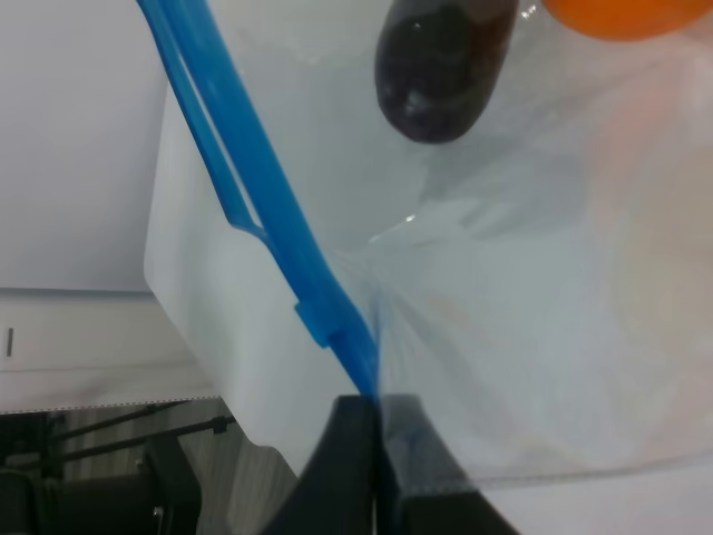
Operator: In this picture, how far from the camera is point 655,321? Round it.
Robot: 10 inches
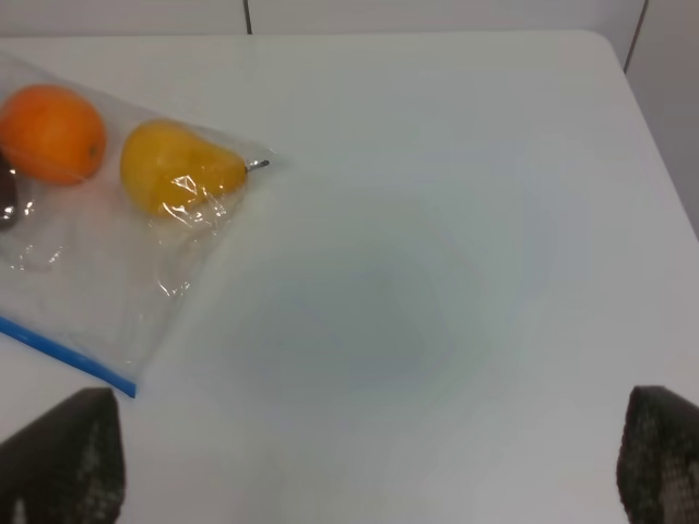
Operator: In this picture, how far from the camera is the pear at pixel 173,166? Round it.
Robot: 19 inches
